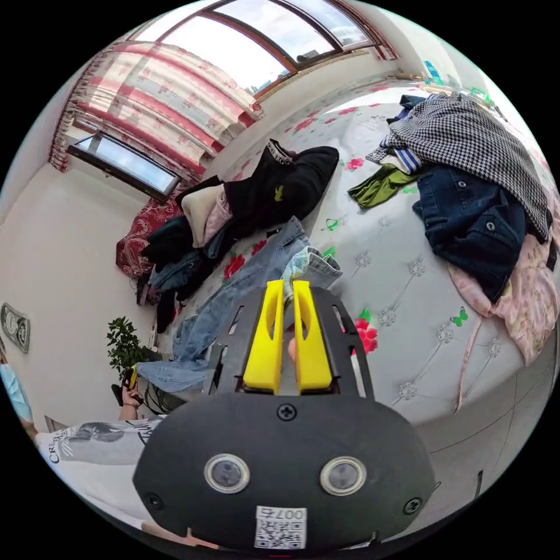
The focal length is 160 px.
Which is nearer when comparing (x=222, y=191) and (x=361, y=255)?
(x=361, y=255)

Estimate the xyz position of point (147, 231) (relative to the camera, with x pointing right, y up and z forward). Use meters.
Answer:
(-1.215, 0.490, 1.140)

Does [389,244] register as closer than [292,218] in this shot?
Yes

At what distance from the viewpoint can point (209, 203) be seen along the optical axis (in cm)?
68.5

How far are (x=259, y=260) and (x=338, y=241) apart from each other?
0.29m

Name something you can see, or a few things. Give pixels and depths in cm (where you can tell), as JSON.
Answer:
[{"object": "flowered bed cover", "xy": [402, 291], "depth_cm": 27.7}, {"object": "dark denim jacket", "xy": [472, 228]}, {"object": "light blue jeans", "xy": [244, 285], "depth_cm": 59.8}]

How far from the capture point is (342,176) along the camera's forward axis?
481mm

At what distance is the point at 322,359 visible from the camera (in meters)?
0.07

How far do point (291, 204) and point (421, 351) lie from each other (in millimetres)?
522

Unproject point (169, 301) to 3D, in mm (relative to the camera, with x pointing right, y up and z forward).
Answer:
(-921, -124, 1152)

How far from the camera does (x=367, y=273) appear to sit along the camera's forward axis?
13.28 inches

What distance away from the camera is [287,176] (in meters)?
0.43

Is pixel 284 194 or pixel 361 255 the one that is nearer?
pixel 361 255

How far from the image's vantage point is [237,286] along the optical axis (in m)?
0.61

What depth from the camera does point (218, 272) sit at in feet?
2.63

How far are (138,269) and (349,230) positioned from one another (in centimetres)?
163.5

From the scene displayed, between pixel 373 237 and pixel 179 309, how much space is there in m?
1.20

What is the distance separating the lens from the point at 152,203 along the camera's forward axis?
3.992 feet
